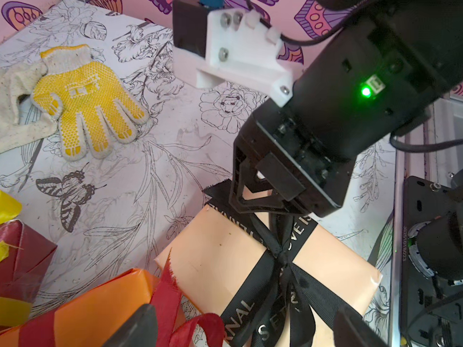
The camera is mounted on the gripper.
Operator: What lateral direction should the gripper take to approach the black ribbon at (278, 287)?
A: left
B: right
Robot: B: right
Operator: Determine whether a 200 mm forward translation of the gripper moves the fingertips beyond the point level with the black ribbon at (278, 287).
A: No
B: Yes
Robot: B: Yes
